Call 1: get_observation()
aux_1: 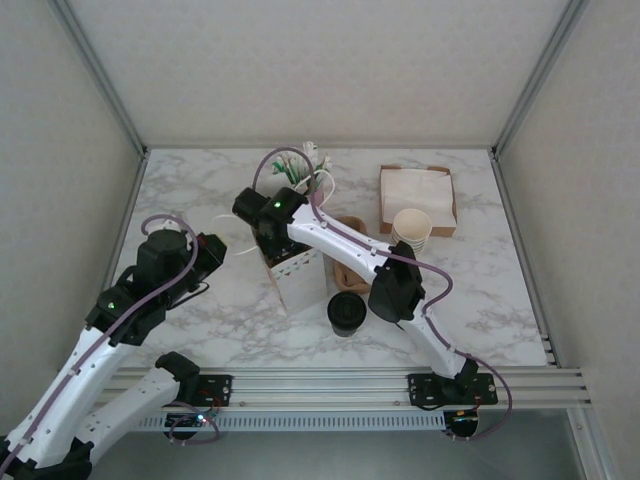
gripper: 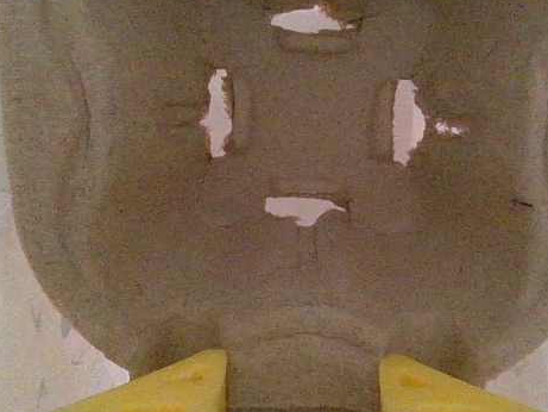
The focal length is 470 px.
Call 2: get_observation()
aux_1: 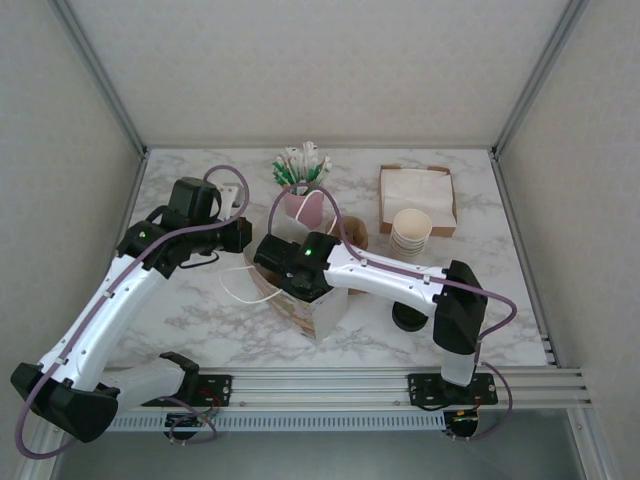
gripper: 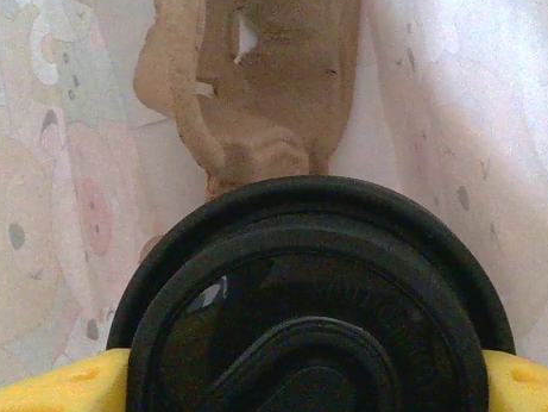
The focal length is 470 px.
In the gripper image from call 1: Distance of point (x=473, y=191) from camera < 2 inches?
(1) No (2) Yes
1
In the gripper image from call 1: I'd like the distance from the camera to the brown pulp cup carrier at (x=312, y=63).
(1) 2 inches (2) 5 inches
2
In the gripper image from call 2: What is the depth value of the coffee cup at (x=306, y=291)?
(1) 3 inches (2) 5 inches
1
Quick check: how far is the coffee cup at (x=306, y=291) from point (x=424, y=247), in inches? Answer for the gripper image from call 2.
1 inch
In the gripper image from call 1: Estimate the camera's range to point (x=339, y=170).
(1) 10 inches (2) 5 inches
2
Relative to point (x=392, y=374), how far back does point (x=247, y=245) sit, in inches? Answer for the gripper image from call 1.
1 inch
